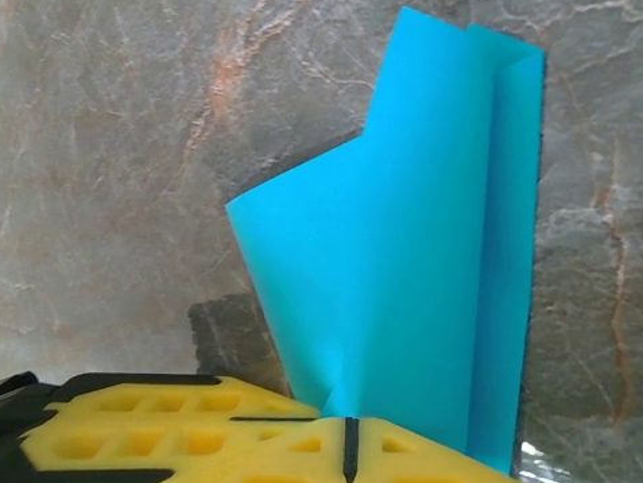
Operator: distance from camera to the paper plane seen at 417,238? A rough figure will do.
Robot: I'd estimate 0.09 m.
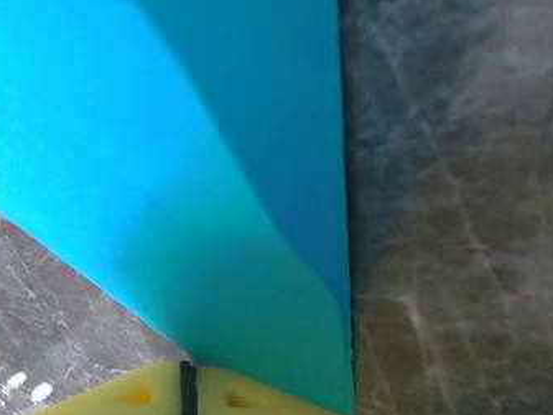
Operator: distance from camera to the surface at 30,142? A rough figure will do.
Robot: I'd estimate 0.09 m.
